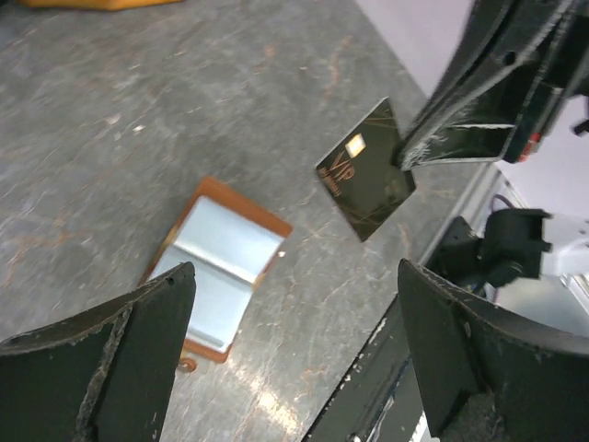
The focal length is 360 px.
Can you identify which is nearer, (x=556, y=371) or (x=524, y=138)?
(x=556, y=371)

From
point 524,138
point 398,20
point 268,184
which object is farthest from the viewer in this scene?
point 398,20

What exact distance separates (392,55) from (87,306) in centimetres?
62.8

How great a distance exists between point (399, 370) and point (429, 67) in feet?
1.78

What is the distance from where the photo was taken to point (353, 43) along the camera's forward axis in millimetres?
613

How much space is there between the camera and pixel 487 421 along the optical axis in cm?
7.9

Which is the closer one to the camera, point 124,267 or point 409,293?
point 409,293

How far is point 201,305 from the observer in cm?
33.8

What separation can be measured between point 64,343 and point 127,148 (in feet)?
1.10

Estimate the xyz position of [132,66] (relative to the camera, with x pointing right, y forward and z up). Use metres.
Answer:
(-0.184, 0.391, 0.170)

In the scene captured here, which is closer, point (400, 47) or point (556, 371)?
point (556, 371)

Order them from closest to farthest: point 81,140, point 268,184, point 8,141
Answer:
point 8,141, point 81,140, point 268,184

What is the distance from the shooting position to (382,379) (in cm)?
43.1

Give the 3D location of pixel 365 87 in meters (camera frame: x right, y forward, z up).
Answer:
(0.108, 0.592, 0.222)

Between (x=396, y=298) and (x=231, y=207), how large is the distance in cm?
26.9

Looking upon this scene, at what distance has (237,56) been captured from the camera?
0.47 m

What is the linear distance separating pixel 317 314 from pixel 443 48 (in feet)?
1.75

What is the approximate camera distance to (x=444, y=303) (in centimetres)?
10.0

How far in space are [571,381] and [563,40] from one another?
8.99 inches

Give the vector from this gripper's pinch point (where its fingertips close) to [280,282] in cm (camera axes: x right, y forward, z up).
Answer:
(-2.0, 25.5, -4.8)

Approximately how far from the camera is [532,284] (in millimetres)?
677

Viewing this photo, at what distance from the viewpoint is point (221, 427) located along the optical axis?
1.076ft

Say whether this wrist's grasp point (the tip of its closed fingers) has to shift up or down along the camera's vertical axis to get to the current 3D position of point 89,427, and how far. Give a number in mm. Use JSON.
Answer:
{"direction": "down", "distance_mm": 23}

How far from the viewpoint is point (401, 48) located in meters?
0.68

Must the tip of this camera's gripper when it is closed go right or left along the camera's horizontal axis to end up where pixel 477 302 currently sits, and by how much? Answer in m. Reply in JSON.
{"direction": "right", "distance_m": 0.050}

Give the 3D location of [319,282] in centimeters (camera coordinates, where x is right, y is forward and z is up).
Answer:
(2.4, 43.1, -7.2)

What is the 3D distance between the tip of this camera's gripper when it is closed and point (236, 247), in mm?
210
